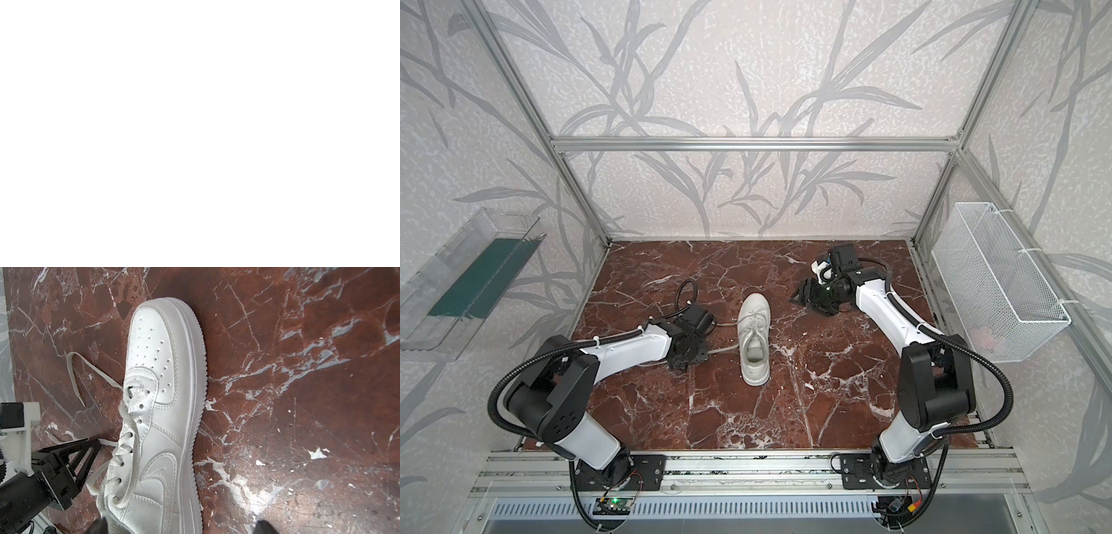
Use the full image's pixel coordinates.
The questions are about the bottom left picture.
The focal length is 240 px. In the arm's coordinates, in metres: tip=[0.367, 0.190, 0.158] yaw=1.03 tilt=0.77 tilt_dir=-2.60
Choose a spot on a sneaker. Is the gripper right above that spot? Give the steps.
Sneaker: pixel (158, 415)
Spot straight below the gripper: (286, 436)
Offset right in the image ≈ -0.092 m
Offset up in the image ≈ 0.015 m
Image right, in the arm's axes = (cos(yaw), sin(yaw)) = (cos(1.03), sin(1.03)) = (0.515, 0.857)
Image up, in the arm's axes = (-sin(yaw), cos(yaw)) = (-0.857, 0.515)
Move = offset right × image right + offset up × image up = -0.092 × (0.515, 0.857) + 0.015 × (-0.857, 0.515) = (-0.060, -0.071) m
New position = tip + move = (0.367, 0.190) + (-0.060, -0.071) = (0.307, 0.119) m
Length of the move = √((-0.060)² + (-0.071)²) = 0.093 m
Lined up (within 0.02 m)? 0.093 ≥ 0.02, so no
